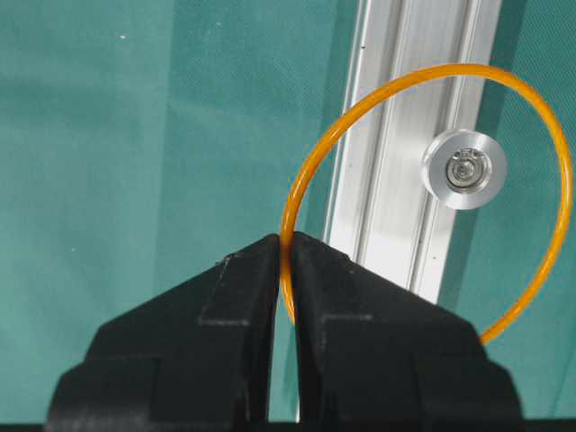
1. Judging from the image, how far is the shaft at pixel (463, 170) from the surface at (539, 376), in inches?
6.8 in
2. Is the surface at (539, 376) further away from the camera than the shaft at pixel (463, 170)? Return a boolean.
true
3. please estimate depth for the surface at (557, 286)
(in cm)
32.1 cm
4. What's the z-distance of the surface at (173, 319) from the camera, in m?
0.087 m
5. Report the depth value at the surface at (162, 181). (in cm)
29.6 cm
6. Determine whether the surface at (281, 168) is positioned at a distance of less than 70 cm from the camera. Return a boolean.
true
